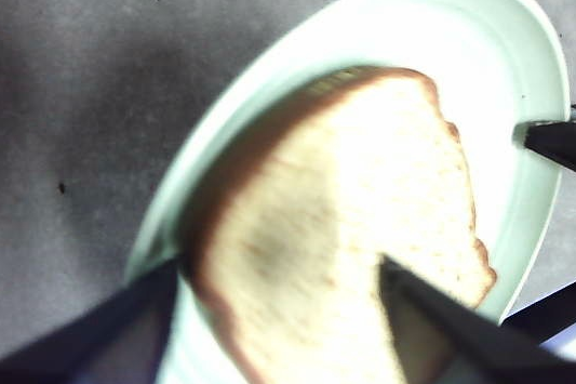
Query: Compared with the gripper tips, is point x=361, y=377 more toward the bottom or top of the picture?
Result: Bottom
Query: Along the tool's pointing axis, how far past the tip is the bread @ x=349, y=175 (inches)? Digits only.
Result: 0.9
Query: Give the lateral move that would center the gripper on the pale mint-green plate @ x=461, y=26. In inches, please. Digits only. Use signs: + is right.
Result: +2.7
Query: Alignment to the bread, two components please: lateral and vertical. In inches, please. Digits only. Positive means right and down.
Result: (+0.8, -0.7)
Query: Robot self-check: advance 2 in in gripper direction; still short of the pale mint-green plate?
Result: Yes
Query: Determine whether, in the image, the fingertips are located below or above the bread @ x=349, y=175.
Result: Below
